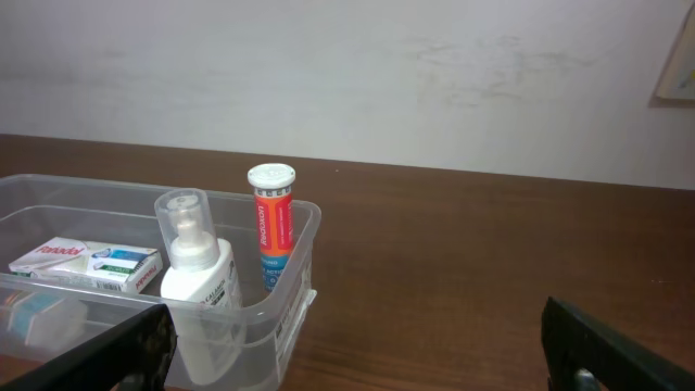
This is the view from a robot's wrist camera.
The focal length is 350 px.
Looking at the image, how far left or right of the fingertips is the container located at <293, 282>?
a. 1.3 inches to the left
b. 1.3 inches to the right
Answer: a. 1.3 inches to the left
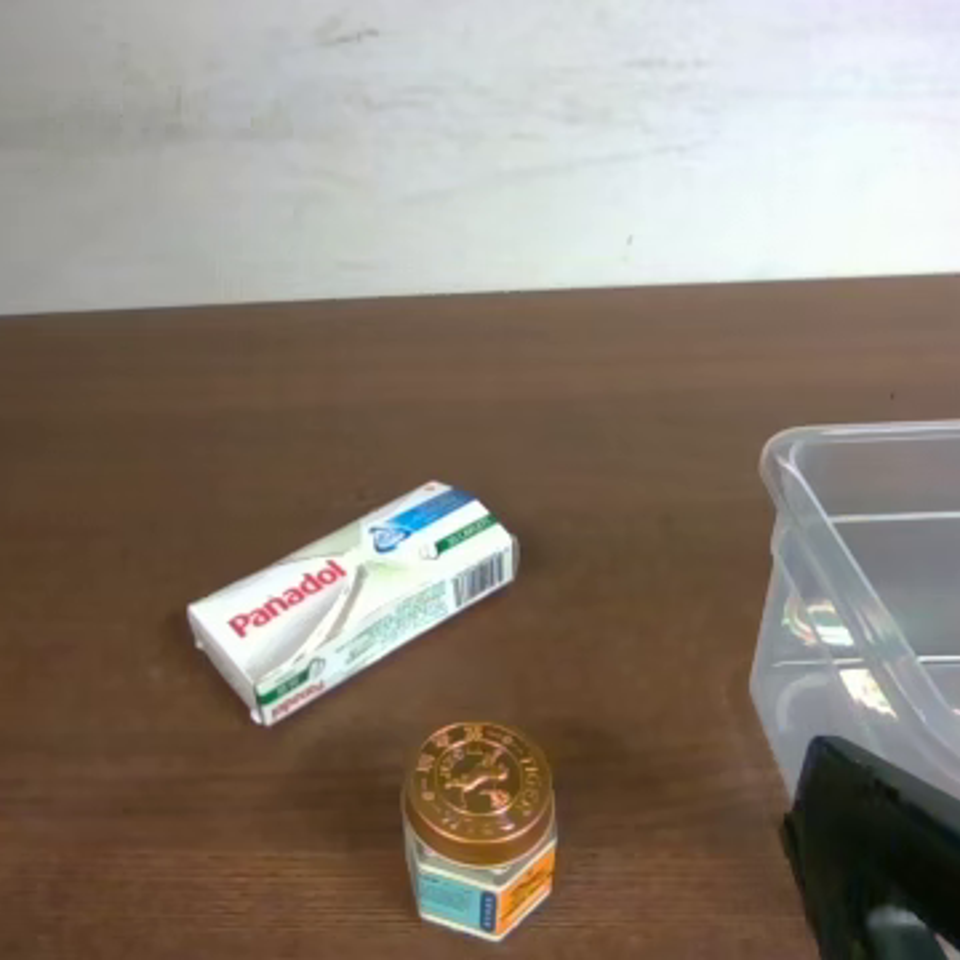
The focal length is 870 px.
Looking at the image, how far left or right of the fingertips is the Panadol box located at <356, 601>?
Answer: 0.4 inches to the left
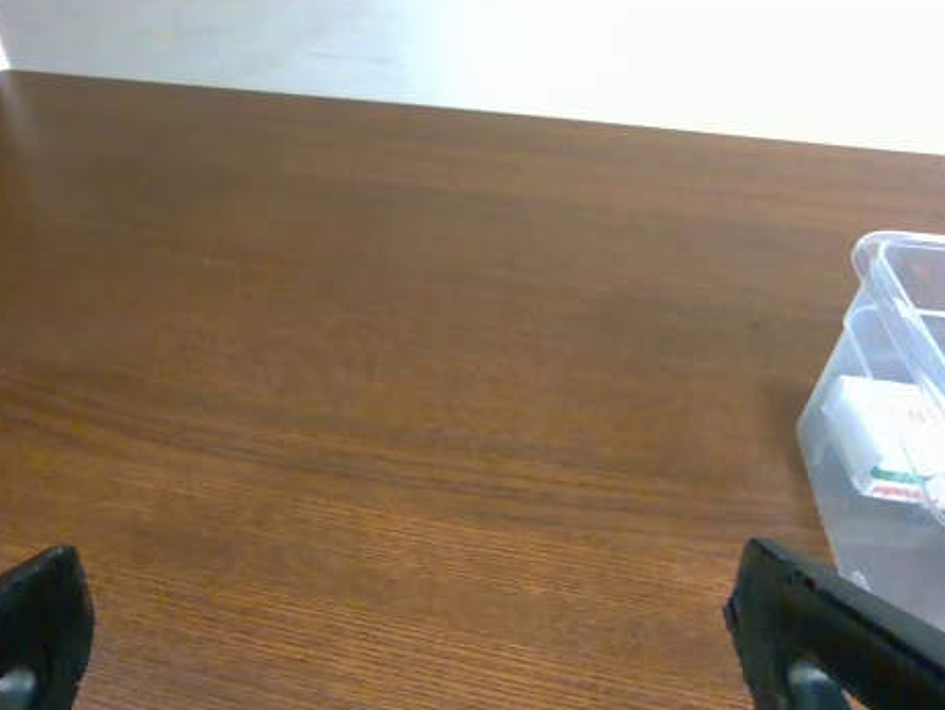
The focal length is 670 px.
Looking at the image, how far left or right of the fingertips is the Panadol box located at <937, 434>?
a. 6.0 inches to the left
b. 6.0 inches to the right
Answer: b. 6.0 inches to the right
